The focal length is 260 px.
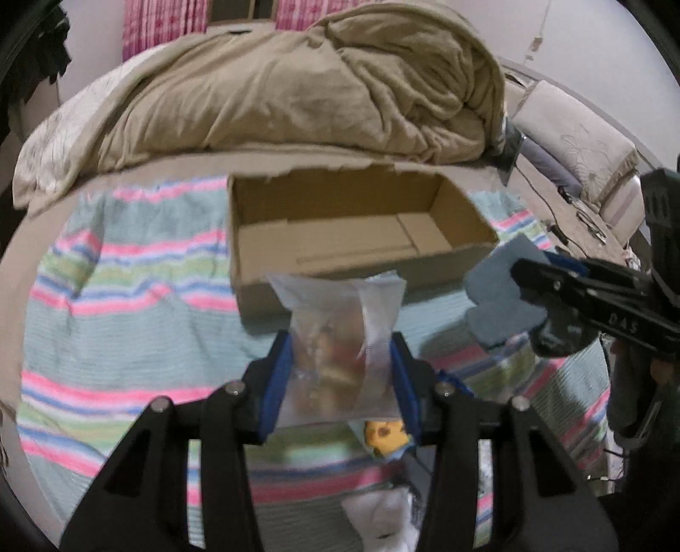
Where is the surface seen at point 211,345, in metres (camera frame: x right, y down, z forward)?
(-0.097, 0.055, 0.178)

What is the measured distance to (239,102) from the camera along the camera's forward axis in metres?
0.352

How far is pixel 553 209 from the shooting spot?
0.623 meters

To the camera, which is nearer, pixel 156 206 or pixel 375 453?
pixel 375 453

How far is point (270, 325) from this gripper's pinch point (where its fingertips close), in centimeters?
9.7

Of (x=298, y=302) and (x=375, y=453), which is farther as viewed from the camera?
(x=375, y=453)

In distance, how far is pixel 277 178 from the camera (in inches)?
9.35

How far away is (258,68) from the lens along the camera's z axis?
0.355 m

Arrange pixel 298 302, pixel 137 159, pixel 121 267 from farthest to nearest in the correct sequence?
pixel 137 159 → pixel 121 267 → pixel 298 302

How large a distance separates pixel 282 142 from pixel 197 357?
40.9cm

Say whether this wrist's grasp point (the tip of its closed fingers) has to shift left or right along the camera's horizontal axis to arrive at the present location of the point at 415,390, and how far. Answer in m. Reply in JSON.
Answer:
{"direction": "right", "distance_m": 0.025}

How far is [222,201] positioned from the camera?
0.275 meters

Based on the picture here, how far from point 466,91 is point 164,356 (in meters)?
0.739

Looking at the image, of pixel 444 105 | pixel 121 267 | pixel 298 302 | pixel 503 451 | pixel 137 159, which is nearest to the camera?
pixel 503 451

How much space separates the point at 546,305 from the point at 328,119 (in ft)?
1.458

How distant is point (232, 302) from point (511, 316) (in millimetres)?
218

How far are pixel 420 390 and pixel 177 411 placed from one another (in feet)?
0.265

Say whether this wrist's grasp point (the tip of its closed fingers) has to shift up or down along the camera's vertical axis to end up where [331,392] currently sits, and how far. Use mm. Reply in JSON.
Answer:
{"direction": "down", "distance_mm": 20}

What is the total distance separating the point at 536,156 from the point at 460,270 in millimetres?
1198

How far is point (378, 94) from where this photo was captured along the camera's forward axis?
1.368ft

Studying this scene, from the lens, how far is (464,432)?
53 millimetres

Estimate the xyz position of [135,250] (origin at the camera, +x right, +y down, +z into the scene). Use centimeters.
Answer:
(-24.1, -2.8, 24.0)

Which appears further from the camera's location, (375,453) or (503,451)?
(375,453)

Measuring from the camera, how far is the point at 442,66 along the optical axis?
15.25 inches

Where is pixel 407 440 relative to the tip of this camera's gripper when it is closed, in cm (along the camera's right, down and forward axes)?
(5.3, 9.1, 3.4)

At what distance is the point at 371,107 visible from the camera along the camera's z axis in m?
0.426

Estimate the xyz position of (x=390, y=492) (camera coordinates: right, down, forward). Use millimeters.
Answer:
(38, 156, 134)
